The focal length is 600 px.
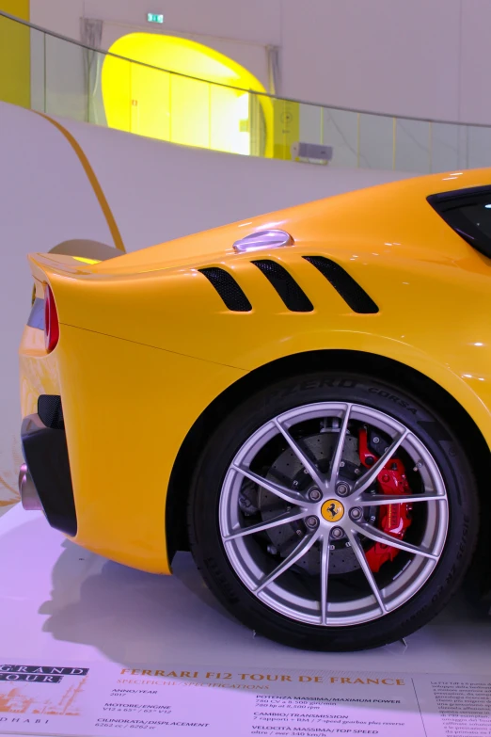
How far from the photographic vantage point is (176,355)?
140cm

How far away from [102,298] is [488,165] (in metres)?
8.46

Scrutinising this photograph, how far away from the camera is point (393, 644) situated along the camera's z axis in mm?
1535

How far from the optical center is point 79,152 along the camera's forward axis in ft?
17.2

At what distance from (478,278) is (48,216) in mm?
4068

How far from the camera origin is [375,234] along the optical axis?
1645mm

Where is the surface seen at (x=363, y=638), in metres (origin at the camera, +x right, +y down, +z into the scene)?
(0.29, 0.66, 1.46)

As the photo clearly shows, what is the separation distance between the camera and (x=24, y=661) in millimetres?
1456

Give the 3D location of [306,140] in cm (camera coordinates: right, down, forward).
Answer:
(76, -284, 749)

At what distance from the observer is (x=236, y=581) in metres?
1.45

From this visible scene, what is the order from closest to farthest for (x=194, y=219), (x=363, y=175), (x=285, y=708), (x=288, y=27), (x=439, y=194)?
(x=285, y=708) < (x=439, y=194) < (x=194, y=219) < (x=363, y=175) < (x=288, y=27)

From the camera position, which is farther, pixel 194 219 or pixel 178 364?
pixel 194 219

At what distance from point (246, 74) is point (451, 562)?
427 inches

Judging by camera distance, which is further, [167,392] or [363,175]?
[363,175]

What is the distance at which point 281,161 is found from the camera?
6.72 meters

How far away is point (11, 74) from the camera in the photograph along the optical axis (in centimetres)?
570

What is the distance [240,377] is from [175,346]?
0.17 metres

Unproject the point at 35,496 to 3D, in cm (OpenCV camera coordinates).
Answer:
(-57, 35, 164)

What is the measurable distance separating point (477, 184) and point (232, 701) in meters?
1.47

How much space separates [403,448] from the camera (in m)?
1.46

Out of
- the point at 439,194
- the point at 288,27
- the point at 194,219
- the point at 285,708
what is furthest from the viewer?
the point at 288,27

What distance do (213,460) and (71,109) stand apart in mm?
5925
